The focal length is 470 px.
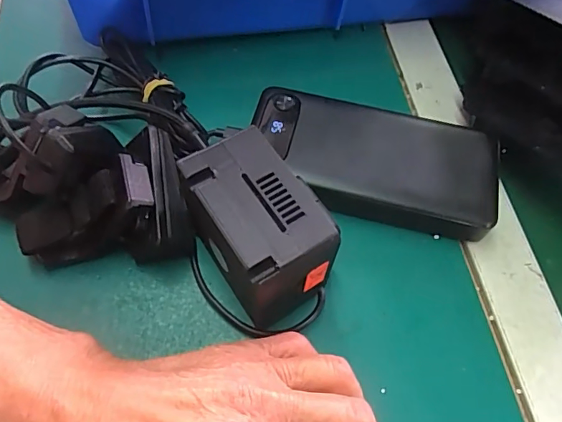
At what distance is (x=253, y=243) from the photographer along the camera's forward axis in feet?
0.663

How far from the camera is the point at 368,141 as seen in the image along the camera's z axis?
11.55 inches

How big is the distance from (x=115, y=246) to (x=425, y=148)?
0.630 feet

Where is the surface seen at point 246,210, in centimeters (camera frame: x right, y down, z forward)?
(-1.5, 0.0, 21.1)

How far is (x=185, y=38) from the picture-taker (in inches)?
13.63

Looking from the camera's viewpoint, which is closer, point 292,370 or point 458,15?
point 292,370

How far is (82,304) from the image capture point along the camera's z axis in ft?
0.840

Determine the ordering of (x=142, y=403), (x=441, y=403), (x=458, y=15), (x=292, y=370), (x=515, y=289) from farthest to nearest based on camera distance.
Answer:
(x=458, y=15), (x=515, y=289), (x=441, y=403), (x=292, y=370), (x=142, y=403)

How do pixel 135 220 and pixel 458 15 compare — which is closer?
pixel 135 220

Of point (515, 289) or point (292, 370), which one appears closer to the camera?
point (292, 370)

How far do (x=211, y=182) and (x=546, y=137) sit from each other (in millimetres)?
209

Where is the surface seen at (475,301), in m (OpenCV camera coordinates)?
(0.112, 0.052, 0.271)

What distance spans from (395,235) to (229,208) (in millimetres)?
122

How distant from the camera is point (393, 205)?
0.275 metres

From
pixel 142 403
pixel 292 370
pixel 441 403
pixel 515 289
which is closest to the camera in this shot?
pixel 142 403

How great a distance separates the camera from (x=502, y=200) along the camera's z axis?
29.6 cm

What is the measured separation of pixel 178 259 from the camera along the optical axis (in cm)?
27.1

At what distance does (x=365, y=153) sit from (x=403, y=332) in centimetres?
10.7

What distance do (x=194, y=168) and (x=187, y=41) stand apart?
16.9 cm

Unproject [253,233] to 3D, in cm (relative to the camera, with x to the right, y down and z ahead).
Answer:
(-1.2, 1.0, 20.5)

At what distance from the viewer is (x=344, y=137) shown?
293mm

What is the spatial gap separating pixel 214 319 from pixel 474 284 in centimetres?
15.1

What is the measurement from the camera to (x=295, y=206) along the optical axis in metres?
0.211
